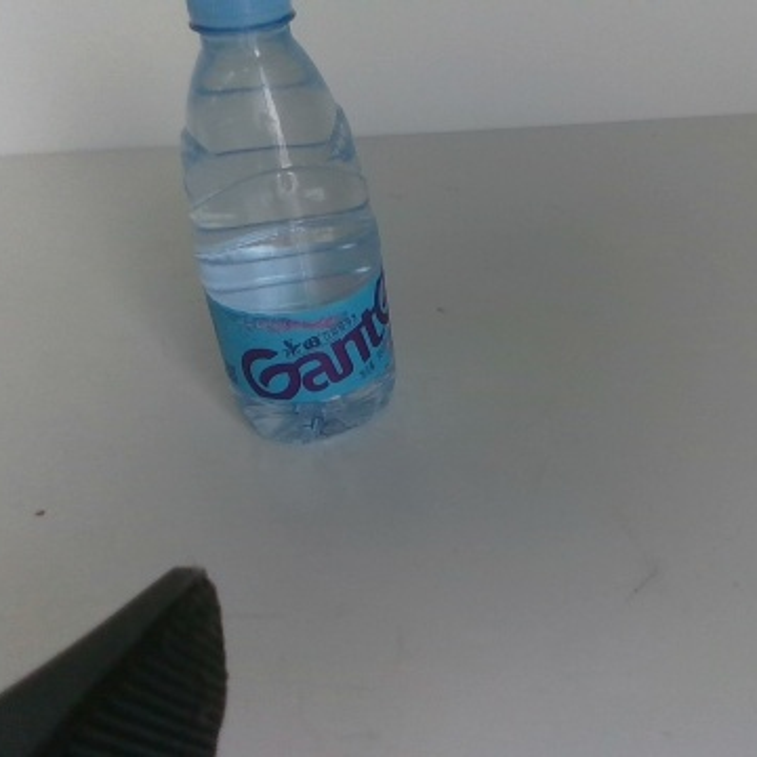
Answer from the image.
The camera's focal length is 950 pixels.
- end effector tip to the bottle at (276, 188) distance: 0.23 metres
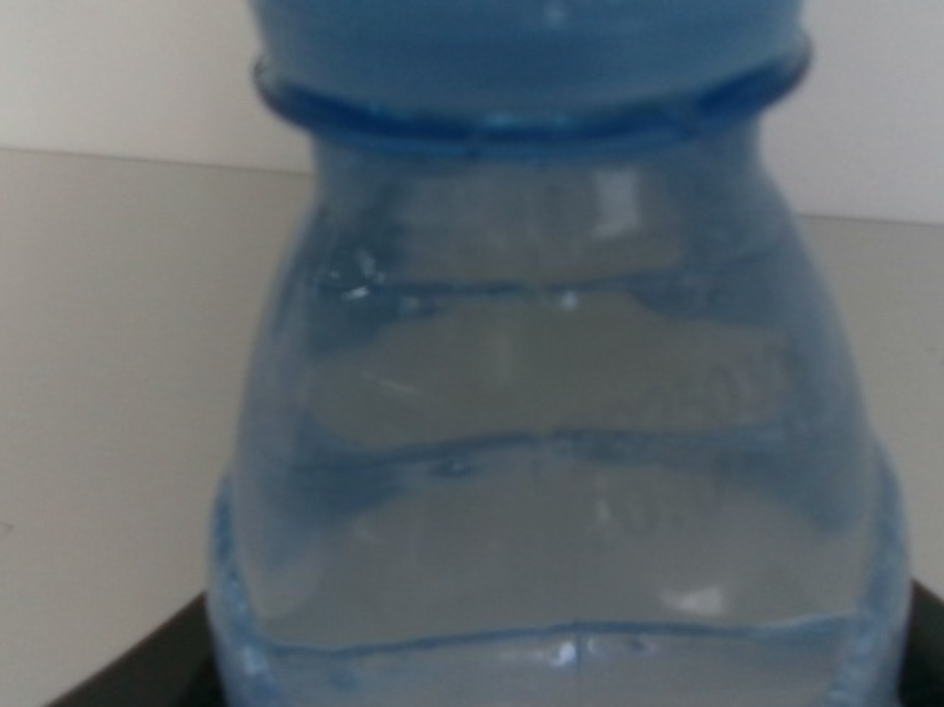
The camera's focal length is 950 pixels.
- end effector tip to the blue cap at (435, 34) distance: 0.30 metres
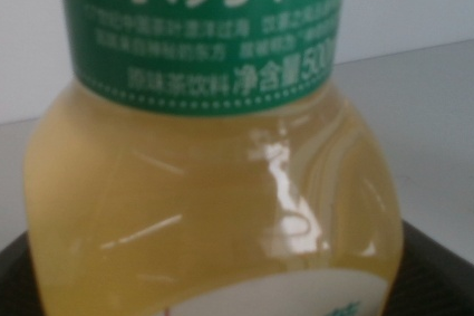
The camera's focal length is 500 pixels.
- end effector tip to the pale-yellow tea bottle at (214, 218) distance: 0.16 metres
